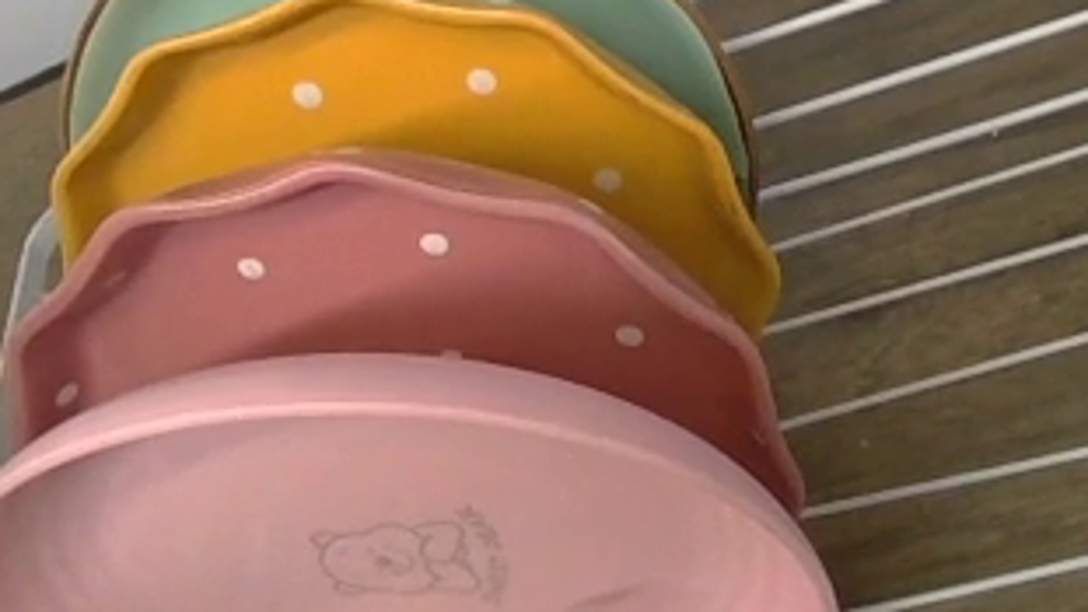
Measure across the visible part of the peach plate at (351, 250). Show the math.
True span ≈ 15.5 cm
Opposite edges: (64, 283), (757, 348)
Span in the image = √((757 - 64)² + (348 - 283)²) = 696 px
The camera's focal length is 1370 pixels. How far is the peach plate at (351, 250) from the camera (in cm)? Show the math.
Distance from the camera = focal length × true span / span in the image = 1370 × 15.5 / 696 = 30.5 cm
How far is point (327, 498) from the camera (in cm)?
30.0
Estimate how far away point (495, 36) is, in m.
0.330
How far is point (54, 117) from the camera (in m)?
0.687
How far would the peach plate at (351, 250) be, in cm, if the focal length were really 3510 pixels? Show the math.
Distance from the camera = focal length × true span / span in the image = 3510 × 15.5 / 696 = 78.2 cm
